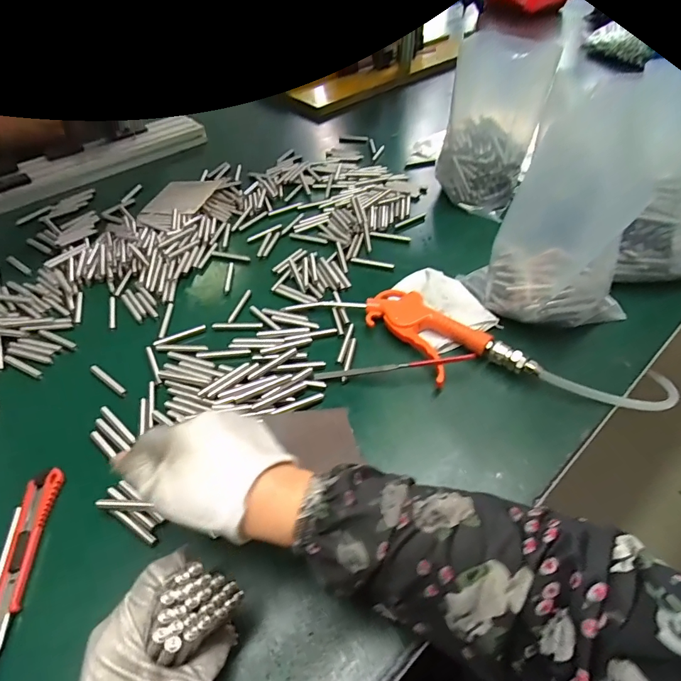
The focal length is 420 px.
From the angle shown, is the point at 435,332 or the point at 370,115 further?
the point at 370,115

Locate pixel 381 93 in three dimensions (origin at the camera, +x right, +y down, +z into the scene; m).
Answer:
(0.104, -0.637, 1.094)

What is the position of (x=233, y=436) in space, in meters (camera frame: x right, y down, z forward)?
(-0.069, 0.062, 0.274)

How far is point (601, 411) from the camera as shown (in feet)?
1.309

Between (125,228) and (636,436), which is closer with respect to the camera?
(125,228)

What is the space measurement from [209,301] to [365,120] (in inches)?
32.40

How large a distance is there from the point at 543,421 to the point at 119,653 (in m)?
0.368

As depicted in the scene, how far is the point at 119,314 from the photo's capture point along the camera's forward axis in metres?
0.523

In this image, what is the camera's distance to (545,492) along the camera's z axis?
0.350m

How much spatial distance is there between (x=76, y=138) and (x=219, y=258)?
1.539ft

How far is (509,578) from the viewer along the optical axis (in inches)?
8.59

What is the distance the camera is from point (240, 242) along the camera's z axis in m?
0.630

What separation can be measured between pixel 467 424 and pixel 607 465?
1.215 m

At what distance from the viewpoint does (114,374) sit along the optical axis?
0.453 metres

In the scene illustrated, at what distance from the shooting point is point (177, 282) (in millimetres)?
558

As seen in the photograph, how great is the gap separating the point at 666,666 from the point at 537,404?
25.4 cm

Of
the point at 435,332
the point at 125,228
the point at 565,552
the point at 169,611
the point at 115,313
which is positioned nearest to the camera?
the point at 565,552

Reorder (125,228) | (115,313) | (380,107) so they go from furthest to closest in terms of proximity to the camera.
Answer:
(380,107) > (125,228) > (115,313)

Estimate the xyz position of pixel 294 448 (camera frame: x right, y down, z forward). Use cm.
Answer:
(-3.9, 9.0, 35.6)

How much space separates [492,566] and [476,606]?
0.072 feet

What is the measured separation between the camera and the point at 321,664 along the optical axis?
0.913 ft

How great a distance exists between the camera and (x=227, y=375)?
1.439 feet

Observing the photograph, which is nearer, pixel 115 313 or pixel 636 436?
pixel 115 313
